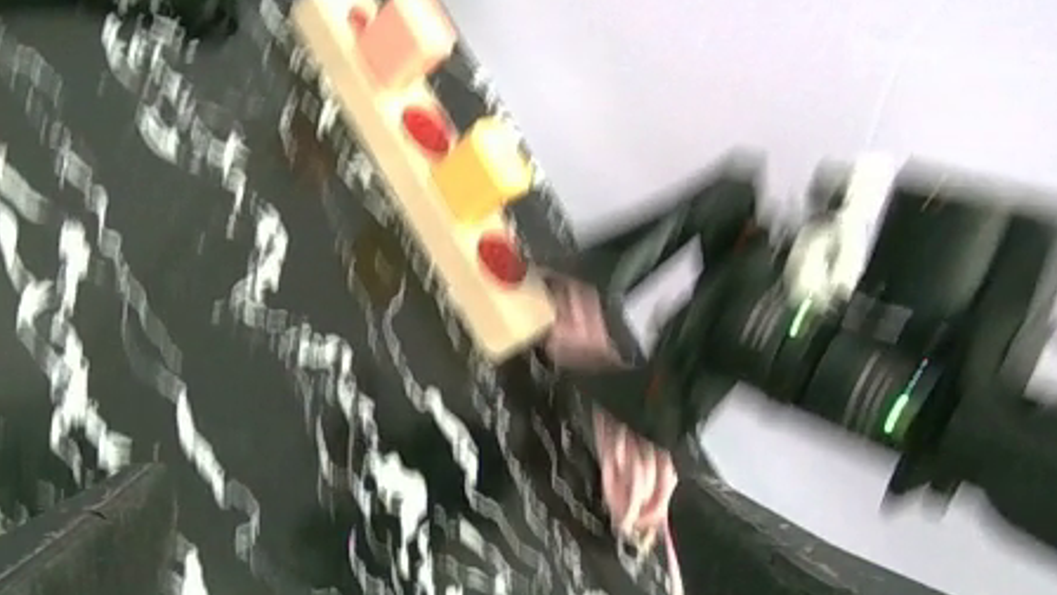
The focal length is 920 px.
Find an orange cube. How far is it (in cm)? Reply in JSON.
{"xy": [409, 38], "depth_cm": 51.3}
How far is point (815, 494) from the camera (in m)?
0.66
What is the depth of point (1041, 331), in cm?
34.6
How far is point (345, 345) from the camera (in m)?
0.49
